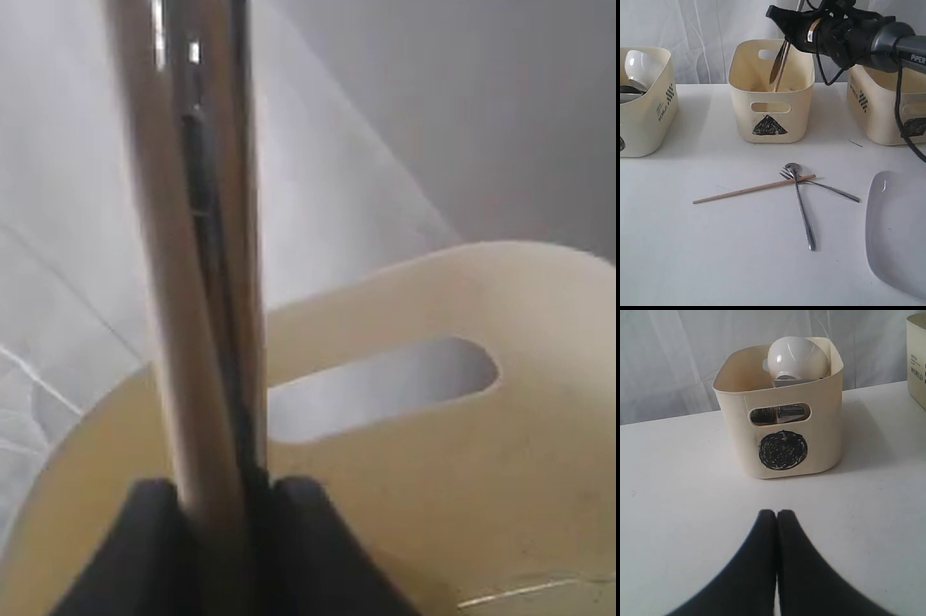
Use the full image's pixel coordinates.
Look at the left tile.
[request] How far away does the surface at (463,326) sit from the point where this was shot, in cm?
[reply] I'd say 29.1 cm.
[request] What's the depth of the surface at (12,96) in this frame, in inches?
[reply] Roughly 14.6 in from the viewpoint.
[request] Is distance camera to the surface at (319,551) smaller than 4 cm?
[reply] Nope.
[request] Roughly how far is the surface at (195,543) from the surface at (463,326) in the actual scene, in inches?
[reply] Approximately 7.9 in.
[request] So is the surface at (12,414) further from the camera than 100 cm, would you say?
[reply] Nope.
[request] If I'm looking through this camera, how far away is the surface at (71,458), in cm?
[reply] About 31.3 cm.
